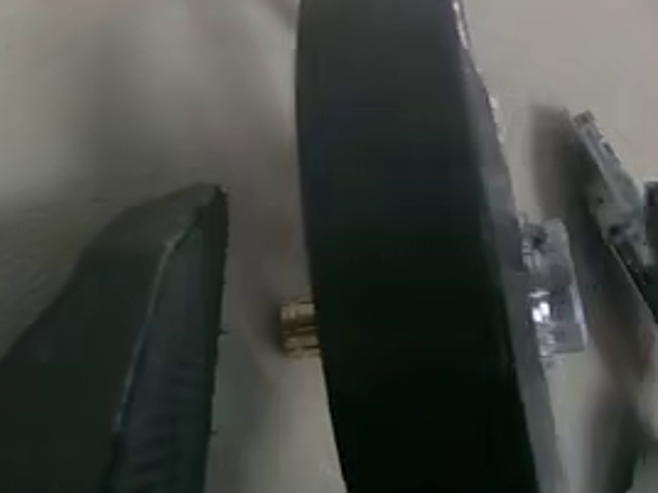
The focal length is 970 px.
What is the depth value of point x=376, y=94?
Close to 9.1 centimetres.

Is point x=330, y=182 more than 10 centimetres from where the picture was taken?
No

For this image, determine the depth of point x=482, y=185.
About 8.4 centimetres from the camera.

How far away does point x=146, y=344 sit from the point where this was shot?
Its depth is about 7.4 centimetres.

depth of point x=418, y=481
I'd say 8.0 centimetres.

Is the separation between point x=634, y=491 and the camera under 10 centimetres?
No

